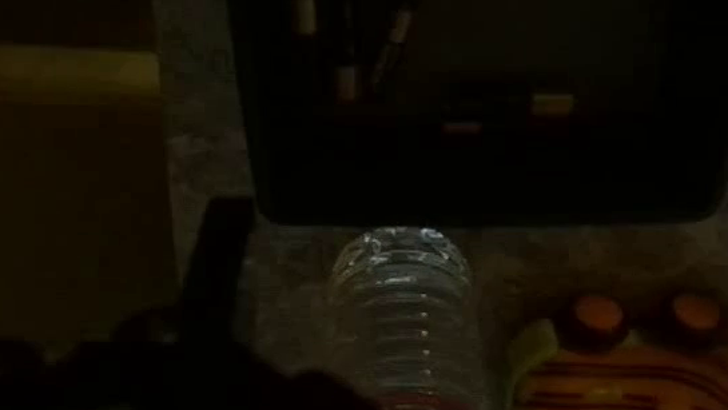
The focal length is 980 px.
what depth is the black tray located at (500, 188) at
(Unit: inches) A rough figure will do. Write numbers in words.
Fifteen inches
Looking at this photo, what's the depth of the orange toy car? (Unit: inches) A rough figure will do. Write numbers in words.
Seventeen inches
